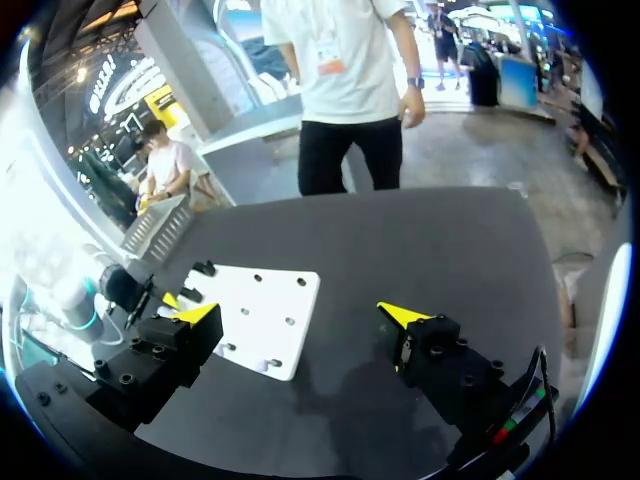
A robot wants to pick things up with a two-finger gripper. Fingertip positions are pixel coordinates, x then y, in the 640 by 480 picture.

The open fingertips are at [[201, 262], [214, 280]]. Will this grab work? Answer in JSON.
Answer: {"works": true}

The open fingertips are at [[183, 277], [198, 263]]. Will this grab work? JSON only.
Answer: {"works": false, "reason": "misses"}

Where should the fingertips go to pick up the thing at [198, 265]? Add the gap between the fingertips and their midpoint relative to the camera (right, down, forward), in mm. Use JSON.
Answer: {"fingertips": [[200, 284], [213, 258]], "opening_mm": 64, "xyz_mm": [-204, 75, 389]}

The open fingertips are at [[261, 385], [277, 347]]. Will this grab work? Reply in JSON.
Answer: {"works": true}

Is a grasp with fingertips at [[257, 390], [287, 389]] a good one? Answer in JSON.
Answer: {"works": false, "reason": "misses"}

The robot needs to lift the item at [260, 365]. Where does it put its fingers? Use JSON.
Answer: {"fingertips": [[253, 378], [287, 353]]}

